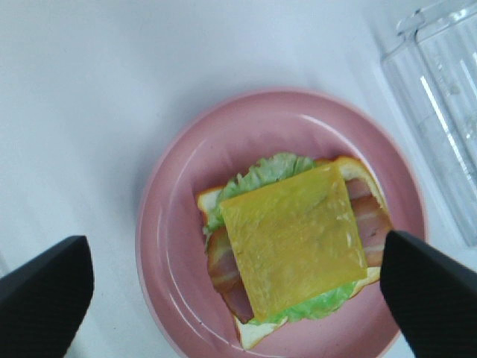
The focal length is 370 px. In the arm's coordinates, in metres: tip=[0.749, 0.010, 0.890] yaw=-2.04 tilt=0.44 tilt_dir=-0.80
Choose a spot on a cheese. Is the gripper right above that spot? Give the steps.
Cheese: pixel (292, 229)
Spot straight below the gripper: (203, 218)
Offset right in the picture: about 0.061 m
Offset up in the picture: about -0.006 m
Picture right, in the arm's axes = (cos(yaw), sin(yaw)) = (cos(-2.04), sin(-2.04)) = (-0.452, -0.892)
Picture up, in the arm's axes = (-sin(yaw), cos(yaw)) = (0.892, -0.452)
Move = offset right * picture right + offset up * picture up = 0.061 * (-0.452, -0.892) + (-0.006) * (0.892, -0.452) = (-0.033, -0.052) m
Target = tip + move = (0.749, 0.010) + (-0.033, -0.052) = (0.716, -0.042) m
Length of the move = sqrt((-0.033)^2 + (-0.052)^2) = 0.062 m
Lined up (within 0.02 m)? 0.062 >= 0.02, so no
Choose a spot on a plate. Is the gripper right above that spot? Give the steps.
Plate: pixel (257, 124)
Spot straight below the gripper: (203, 218)
Offset right in the picture: about 0.041 m
Offset up in the picture: about 0.069 m
Picture right, in the arm's axes = (cos(yaw), sin(yaw)) = (cos(-2.04), sin(-2.04)) = (-0.452, -0.892)
Picture up, in the arm's axes = (-sin(yaw), cos(yaw)) = (0.892, -0.452)
Move = offset right * picture right + offset up * picture up = 0.041 * (-0.452, -0.892) + 0.069 * (0.892, -0.452) = (0.043, -0.068) m
Target = tip + move = (0.749, 0.010) + (0.043, -0.068) = (0.792, -0.058) m
Length of the move = sqrt(0.043^2 + (-0.068)^2) = 0.080 m
Lined up (within 0.02 m)? 0.080 >= 0.02, so no
